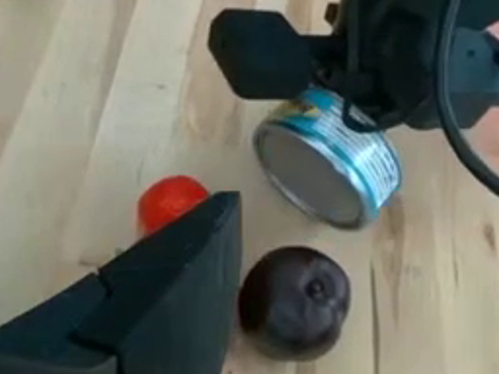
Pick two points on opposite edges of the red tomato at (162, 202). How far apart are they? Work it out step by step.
True span ≈ 3.6 cm
Edge pixels: (139, 218), (196, 180)
Span in pixels = √((196 - 139)² + (218 - 180)²) = 69 px
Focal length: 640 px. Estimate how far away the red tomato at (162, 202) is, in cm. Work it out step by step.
Depth = focal length × true span / span in pixels = 640 × 3.6 / 69 = 33.4 cm
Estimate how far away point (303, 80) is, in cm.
32.2
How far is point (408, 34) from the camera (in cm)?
31.3
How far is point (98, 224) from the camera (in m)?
0.35
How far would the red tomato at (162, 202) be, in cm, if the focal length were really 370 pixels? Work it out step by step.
Depth = focal length × true span / span in pixels = 370 × 3.6 / 69 = 19.3 cm
